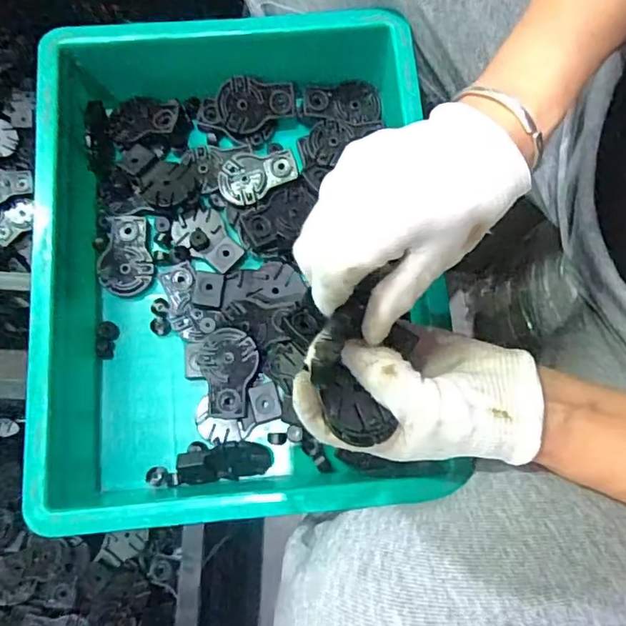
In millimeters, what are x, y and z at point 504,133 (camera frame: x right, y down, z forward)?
(93, -87, 262)

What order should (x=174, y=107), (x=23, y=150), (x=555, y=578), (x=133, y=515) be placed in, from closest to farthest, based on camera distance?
(x=555, y=578) < (x=133, y=515) < (x=174, y=107) < (x=23, y=150)

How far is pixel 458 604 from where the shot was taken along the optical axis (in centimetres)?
24.9

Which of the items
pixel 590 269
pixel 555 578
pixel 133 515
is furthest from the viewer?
pixel 590 269

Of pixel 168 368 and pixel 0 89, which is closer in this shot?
pixel 168 368

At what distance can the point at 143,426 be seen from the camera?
40.7 centimetres

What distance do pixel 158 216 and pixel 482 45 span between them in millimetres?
272

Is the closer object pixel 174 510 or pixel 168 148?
pixel 174 510

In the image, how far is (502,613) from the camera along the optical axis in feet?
0.811

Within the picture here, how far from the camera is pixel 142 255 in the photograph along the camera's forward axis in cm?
42.3

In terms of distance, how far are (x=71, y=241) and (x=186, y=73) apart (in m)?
0.158

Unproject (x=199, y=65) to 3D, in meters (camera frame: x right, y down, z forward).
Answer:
(-0.087, -0.190, 0.417)

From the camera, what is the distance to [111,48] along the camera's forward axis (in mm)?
395

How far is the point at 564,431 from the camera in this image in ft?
0.926

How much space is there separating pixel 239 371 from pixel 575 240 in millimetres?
265

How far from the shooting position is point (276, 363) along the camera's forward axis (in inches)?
15.74

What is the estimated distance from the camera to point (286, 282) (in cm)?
40.4

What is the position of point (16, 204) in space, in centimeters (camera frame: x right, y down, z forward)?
(-32.7, -12.0, 60.1)

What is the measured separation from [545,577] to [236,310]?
254 mm

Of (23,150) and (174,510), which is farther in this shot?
(23,150)

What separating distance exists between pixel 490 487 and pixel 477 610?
65mm

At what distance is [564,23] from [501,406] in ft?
0.665

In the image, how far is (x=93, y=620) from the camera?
48.6 cm
